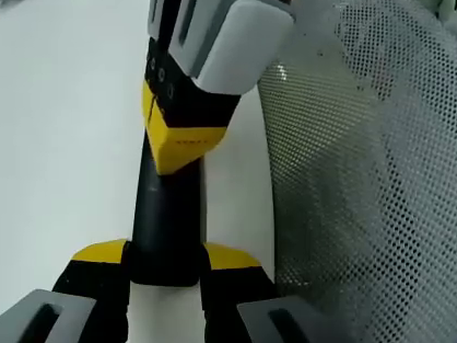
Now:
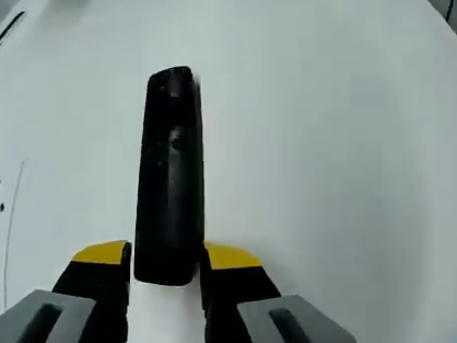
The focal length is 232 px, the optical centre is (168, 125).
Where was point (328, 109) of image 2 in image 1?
out of view
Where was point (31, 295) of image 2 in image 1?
on the gripper
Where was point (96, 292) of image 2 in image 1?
on the gripper
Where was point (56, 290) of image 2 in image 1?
on the gripper
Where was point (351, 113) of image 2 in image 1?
out of view
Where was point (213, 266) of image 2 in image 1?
on the gripper
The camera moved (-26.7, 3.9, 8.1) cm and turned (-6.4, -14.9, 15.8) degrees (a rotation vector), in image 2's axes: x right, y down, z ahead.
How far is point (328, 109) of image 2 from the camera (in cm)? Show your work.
Same point in image 1: out of view, so can't triangulate
Estimated depth ~ 13.9 cm
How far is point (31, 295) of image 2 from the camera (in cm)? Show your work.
Same point in image 1: it moves with the camera, so can't triangulate
Estimated depth ~ 5.1 cm
